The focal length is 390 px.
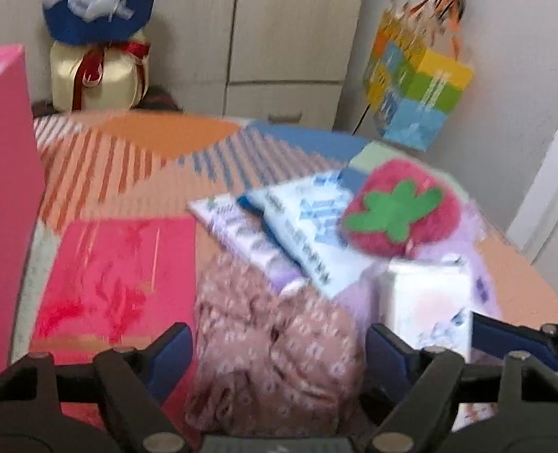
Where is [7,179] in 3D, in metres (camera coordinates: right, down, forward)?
(-0.151, -0.027, 0.178)

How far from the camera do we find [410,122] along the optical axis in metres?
0.675

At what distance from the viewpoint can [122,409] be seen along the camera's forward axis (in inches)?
2.61

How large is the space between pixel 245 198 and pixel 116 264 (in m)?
0.096

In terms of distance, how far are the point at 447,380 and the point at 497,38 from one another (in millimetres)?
700

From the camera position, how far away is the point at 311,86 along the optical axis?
1.027m

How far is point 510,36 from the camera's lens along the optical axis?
53.1 cm

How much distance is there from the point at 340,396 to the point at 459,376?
0.229 ft

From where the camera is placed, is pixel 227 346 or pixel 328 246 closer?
pixel 227 346

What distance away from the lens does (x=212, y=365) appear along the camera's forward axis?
149 millimetres

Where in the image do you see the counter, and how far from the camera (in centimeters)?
[146, 162], 31.1 centimeters

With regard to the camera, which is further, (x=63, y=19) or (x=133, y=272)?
(x=63, y=19)

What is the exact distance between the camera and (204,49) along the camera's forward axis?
0.849 meters

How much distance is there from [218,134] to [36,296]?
24.9cm

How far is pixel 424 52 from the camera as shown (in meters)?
0.583

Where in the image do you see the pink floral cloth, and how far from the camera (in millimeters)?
[272,361], 149 millimeters

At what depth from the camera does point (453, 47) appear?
2.054 feet

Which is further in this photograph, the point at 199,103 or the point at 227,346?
the point at 199,103

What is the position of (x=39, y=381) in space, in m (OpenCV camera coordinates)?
(-0.055, 0.035, 0.073)
